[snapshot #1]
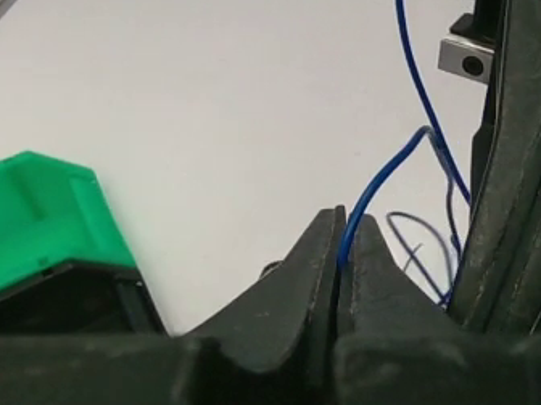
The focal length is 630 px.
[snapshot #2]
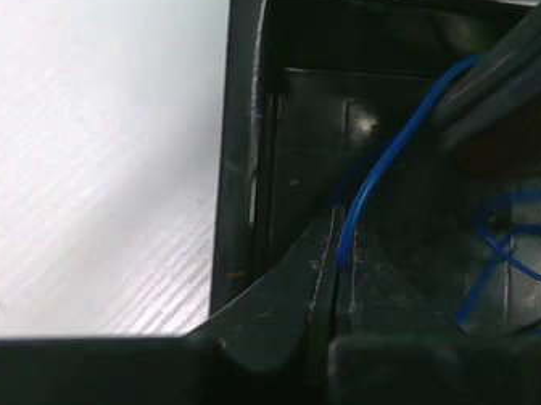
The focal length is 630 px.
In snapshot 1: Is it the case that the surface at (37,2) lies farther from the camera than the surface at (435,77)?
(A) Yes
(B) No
(A) Yes
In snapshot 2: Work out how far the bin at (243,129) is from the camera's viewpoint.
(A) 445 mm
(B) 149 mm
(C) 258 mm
(B) 149 mm
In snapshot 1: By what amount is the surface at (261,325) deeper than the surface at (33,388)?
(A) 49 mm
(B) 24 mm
(A) 49 mm
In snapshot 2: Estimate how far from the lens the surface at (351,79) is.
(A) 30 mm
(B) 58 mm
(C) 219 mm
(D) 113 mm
(C) 219 mm
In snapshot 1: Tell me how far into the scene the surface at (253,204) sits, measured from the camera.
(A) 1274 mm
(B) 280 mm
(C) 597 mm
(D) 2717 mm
(C) 597 mm
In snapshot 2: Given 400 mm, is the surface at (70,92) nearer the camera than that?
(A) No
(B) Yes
(B) Yes
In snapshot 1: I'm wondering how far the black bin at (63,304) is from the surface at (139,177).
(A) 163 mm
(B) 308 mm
(A) 163 mm
